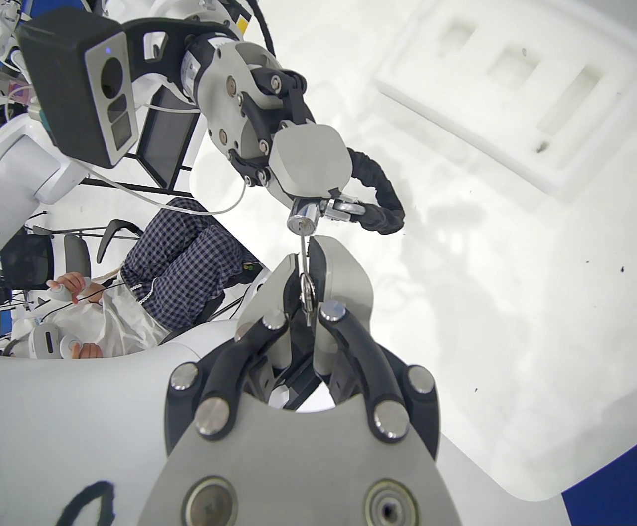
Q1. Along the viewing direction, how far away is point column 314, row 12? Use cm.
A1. 43.8

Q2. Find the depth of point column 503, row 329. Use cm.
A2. 34.0

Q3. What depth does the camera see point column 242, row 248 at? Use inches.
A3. 36.2

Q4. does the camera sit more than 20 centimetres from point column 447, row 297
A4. Yes

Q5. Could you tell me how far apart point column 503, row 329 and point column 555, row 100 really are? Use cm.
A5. 31.8

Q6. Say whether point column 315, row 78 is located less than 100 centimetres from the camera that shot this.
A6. Yes

